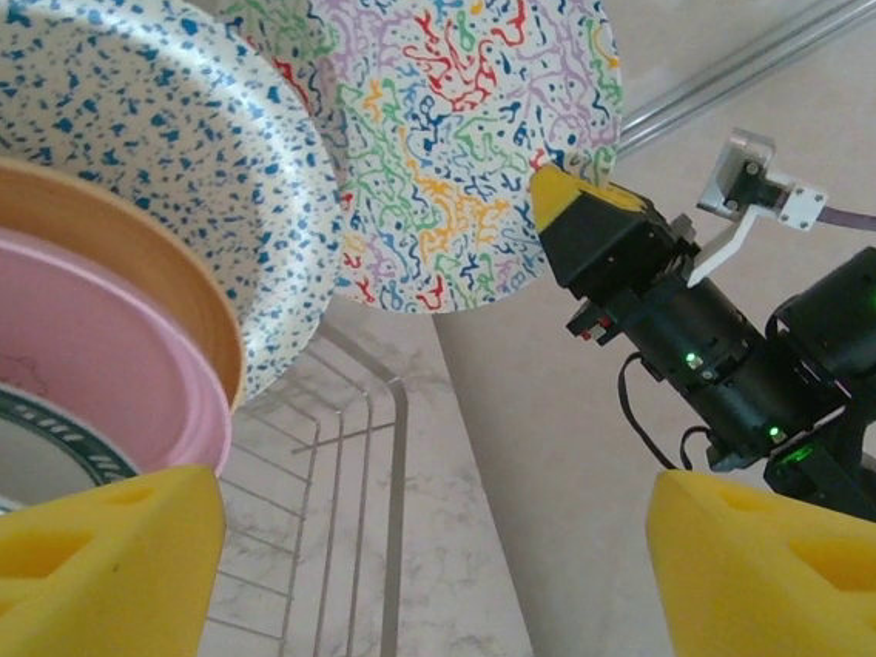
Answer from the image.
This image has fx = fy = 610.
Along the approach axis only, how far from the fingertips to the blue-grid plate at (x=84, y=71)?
21.8cm in the pointing direction.
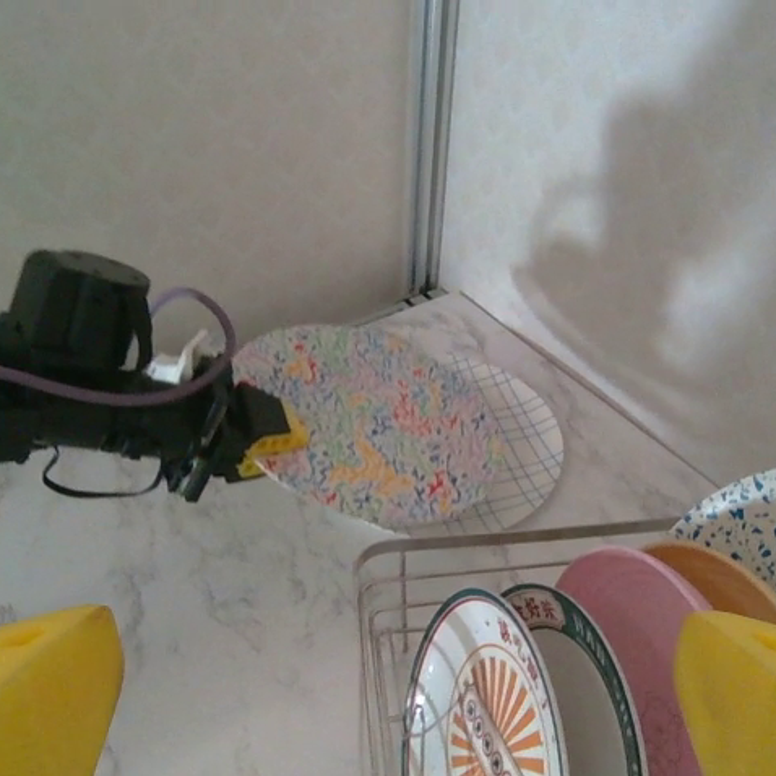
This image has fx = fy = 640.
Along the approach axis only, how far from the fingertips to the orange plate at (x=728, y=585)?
18.5cm in the pointing direction.
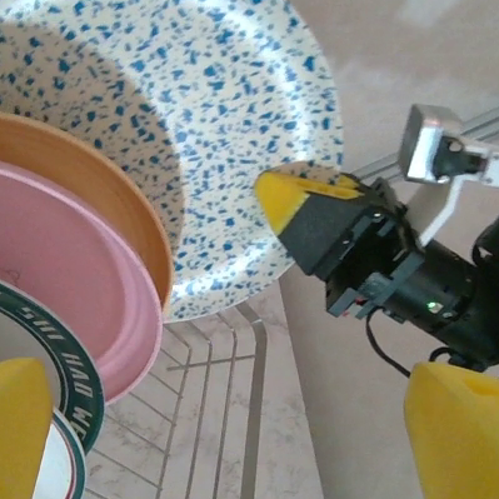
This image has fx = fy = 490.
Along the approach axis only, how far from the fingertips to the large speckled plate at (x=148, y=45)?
22.0cm in the pointing direction.
